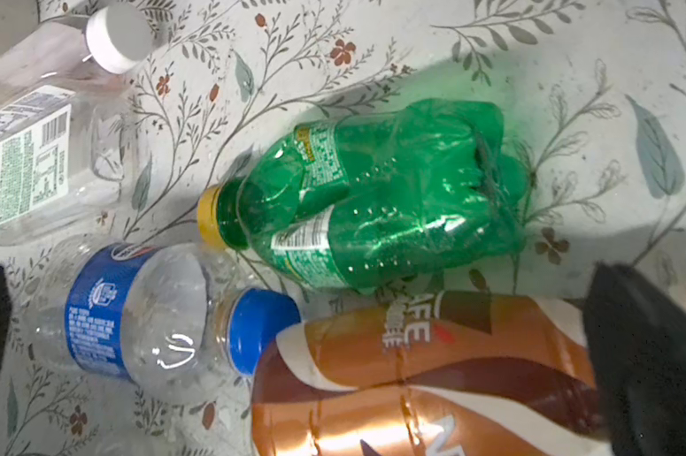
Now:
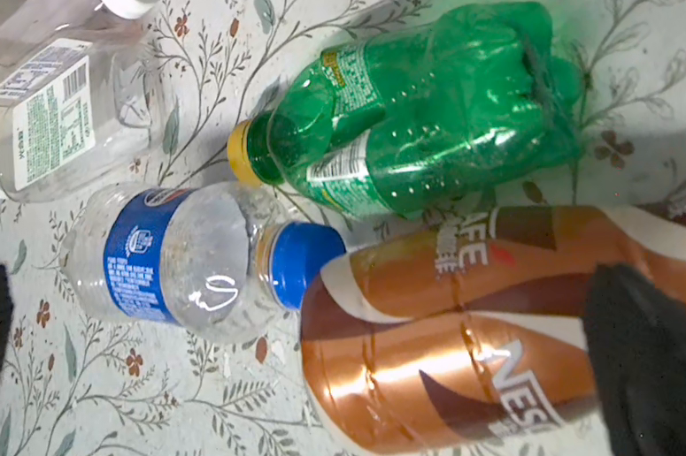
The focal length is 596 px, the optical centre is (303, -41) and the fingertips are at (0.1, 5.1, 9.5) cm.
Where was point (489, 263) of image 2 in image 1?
[431, 341]
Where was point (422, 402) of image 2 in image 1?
out of view
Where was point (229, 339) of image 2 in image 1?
[178, 402]
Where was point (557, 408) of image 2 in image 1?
out of view
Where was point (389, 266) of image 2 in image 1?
[340, 337]
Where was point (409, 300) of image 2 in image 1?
[356, 371]
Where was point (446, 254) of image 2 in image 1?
[393, 330]
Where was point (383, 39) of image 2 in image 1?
[353, 121]
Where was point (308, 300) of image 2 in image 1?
[262, 365]
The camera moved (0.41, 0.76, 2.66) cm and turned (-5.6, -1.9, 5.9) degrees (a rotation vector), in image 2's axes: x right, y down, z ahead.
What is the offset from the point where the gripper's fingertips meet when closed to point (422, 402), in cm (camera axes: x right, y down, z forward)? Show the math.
Same point in image 1: out of view, so can't triangulate
Estimated depth ~ 17.7 cm
Right of the camera ~ 3.6 cm
Down from the camera ~ 12.3 cm
From the fingertips = (right, down, depth) - fingertips = (3.6, 12.3, 17.7) - (0.1, 5.1, 9.5) = (3.5, 7.2, 8.2) cm
Is that point where the fingertips would close? no
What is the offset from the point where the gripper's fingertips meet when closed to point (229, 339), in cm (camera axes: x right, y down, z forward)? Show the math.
Same point in image 1: (178, 402)
Lens distortion: small, but non-square pixels can throw off triangulation
Estimated depth ~ 25.7 cm
Right of the camera ~ -3.2 cm
Down from the camera ~ 15.4 cm
From the fingertips = (right, down, depth) - fingertips = (-3.2, 15.4, 25.7) - (0.1, 5.1, 9.5) = (-3.3, 10.3, 16.2) cm
Is that point where the fingertips would close? no
